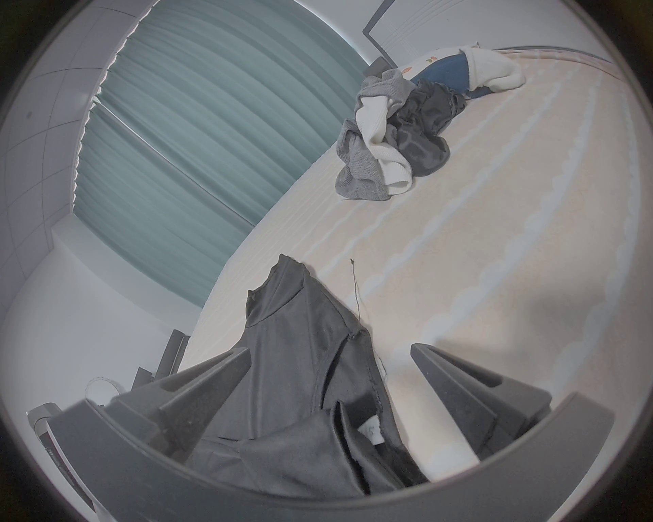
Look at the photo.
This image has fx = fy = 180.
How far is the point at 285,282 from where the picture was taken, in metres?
The camera is separated from the point at 285,282 by 0.300m.
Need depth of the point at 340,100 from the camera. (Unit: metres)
From where the picture was taken, the point at 340,100 is about 1.093m away.
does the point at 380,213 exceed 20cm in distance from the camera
Yes
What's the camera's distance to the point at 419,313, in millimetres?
Seen from the camera, the point at 419,313 lies at a depth of 126mm.
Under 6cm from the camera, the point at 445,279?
No
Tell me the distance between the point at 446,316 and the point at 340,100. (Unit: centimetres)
A straight line from the point at 446,316 to the point at 340,100 would be 164.1cm long.
